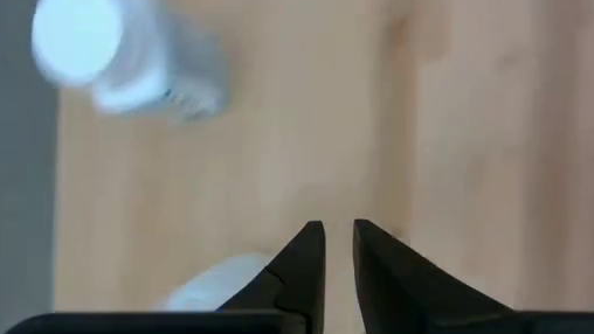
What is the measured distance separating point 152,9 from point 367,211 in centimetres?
13.6

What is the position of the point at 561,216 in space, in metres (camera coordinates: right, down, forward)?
(0.214, 0.040, 0.301)

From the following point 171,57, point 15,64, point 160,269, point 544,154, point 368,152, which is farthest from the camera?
point 15,64

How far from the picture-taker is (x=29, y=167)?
1451 mm

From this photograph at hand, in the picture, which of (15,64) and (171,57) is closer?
(171,57)

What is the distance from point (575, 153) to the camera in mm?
298

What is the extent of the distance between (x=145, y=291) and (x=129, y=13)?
0.515 ft

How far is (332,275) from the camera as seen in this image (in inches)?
7.81

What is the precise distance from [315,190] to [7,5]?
71.67 inches

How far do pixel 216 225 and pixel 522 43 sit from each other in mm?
283

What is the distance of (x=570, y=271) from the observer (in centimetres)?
29.9

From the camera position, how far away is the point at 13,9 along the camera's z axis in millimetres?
1469

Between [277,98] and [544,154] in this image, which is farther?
[544,154]

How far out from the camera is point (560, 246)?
0.987 feet

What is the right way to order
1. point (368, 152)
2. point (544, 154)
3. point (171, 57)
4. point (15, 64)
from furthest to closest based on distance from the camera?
point (15, 64) > point (544, 154) > point (368, 152) > point (171, 57)

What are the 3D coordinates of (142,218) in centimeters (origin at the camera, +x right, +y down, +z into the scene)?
(-9.2, 3.1, 22.5)

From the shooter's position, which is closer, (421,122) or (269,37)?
(269,37)

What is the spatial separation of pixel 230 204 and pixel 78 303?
120 mm

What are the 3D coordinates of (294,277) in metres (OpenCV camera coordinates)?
(-0.001, 0.020, 0.070)

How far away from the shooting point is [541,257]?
0.997ft

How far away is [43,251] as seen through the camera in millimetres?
1435

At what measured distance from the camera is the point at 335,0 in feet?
0.653

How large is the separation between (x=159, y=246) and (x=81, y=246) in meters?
0.055
